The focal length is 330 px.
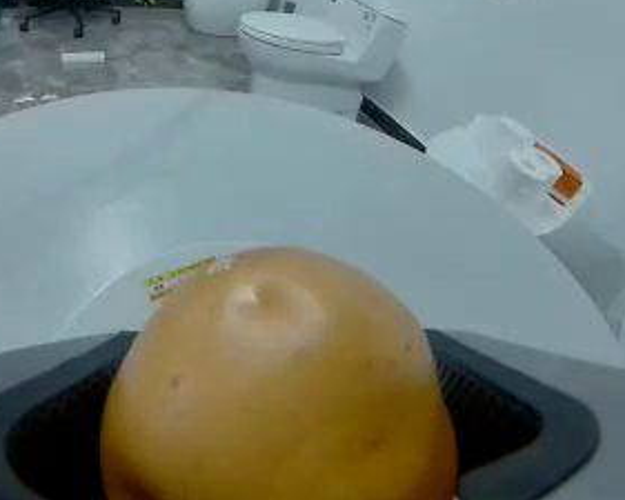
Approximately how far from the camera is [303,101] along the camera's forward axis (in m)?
1.443

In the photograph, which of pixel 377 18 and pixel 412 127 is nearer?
pixel 377 18

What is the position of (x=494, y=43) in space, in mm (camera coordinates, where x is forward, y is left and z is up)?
(1172, -804, 844)

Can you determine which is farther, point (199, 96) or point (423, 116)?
point (423, 116)

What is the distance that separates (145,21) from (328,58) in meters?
1.624

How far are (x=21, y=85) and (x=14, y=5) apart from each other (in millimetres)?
1363

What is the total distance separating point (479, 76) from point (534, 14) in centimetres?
35.8

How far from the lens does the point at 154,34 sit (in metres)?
1.756

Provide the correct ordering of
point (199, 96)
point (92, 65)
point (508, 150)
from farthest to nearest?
point (92, 65)
point (508, 150)
point (199, 96)

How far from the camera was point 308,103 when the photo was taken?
1459mm

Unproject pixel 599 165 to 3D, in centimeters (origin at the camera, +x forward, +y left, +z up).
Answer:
(104.4, -109.1, 26.4)

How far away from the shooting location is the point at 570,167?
73.9 cm

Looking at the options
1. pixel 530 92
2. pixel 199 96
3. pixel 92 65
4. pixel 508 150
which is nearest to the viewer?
pixel 199 96

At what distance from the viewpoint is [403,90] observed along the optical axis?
1.607m

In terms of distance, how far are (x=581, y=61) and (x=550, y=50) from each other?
131 mm

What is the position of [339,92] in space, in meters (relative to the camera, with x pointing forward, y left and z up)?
(1.474, -0.136, 0.744)

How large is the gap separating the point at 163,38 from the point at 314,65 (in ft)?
4.038

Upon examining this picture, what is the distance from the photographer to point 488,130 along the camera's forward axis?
0.810m

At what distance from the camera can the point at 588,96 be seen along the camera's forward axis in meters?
0.984

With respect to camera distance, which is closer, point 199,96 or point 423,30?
point 199,96

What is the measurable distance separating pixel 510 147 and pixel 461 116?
82.1 cm

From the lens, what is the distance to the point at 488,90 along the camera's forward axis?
1.279 m

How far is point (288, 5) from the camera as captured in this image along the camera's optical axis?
1838 mm
